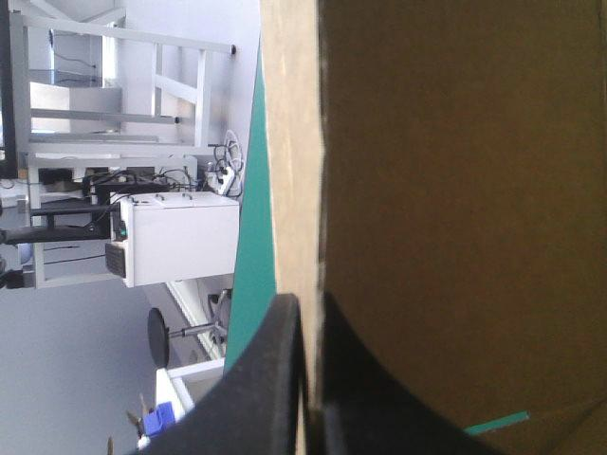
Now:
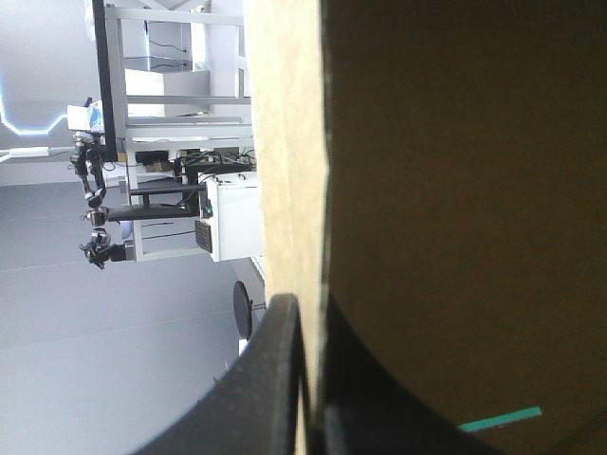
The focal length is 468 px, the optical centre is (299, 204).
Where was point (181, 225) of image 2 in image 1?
[89, 248]
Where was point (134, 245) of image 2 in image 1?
[34, 271]
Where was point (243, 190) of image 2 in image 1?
[161, 211]
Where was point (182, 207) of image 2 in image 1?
[91, 229]
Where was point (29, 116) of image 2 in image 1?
out of view
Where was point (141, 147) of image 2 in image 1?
[44, 164]
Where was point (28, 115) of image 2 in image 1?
out of view
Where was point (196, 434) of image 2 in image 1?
on the gripper
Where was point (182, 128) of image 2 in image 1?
[93, 145]
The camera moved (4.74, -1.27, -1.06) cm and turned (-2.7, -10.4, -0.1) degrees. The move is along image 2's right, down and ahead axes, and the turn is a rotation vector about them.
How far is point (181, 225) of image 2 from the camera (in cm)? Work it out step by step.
Same point in image 1: (89, 248)
Lens distortion: small
Corrected for the turn = (89, 248) rotated by (2.7, 10.4, 0.1) degrees = (185, 224)
Parallax in x = 185 - 181 = 4 px, too small to triangulate
Estimated depth: about 405.3 cm
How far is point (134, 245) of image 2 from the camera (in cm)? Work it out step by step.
Same point in image 1: (34, 271)
Lens distortion: small
Corrected for the turn = (34, 271) rotated by (2.7, 10.4, 0.1) degrees = (138, 244)
Parallax in x = 138 - 134 = 4 px, too small to triangulate
Estimated depth: about 382.5 cm
